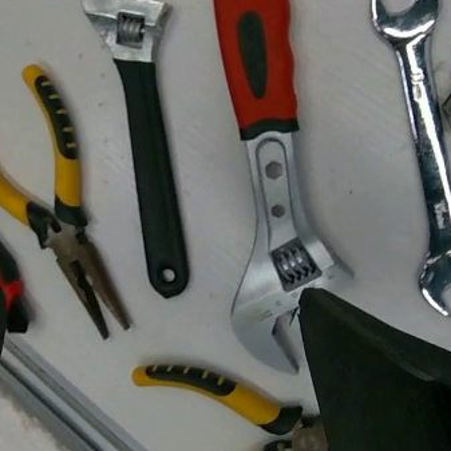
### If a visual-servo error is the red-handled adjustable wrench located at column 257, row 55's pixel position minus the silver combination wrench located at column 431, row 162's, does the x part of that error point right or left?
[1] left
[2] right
[1] left

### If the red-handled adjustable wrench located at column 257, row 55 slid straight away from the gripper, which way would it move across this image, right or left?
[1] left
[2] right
[2] right

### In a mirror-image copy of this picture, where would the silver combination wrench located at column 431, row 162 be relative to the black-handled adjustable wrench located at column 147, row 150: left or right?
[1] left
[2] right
[1] left

